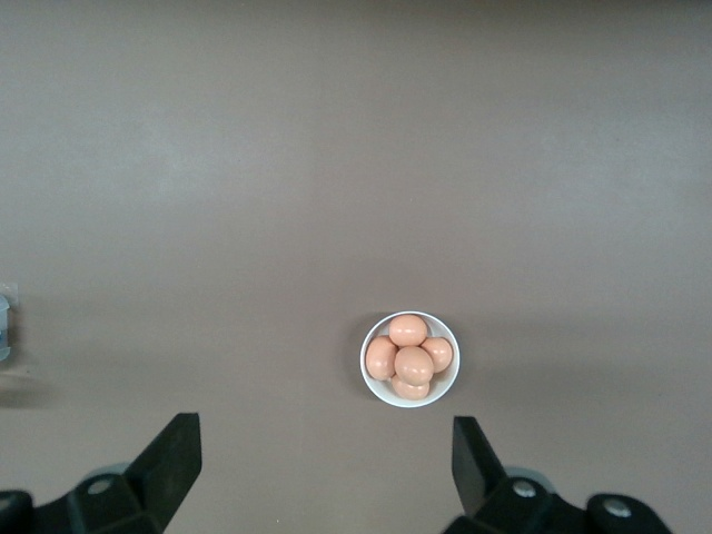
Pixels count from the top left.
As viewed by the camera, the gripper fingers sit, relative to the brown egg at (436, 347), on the left.
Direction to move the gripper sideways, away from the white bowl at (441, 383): left.
